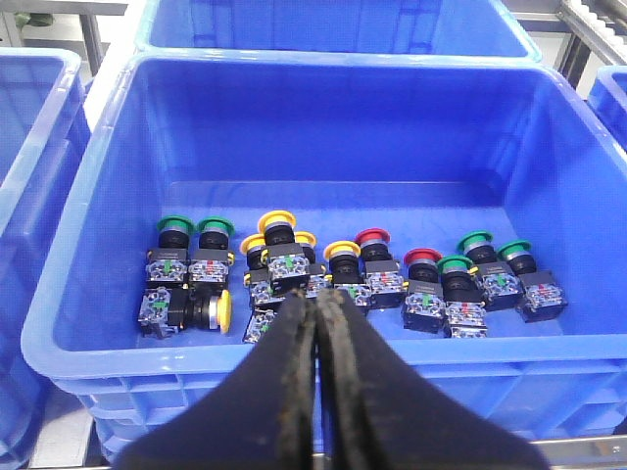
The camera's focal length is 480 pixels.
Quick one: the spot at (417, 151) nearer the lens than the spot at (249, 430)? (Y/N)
N
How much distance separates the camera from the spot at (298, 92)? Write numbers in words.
forty-nine centimetres
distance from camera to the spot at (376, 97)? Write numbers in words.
fifty centimetres
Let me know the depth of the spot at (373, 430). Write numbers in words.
six centimetres
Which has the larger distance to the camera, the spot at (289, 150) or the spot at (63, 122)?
the spot at (289, 150)
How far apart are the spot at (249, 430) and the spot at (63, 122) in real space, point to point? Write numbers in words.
forty-one centimetres
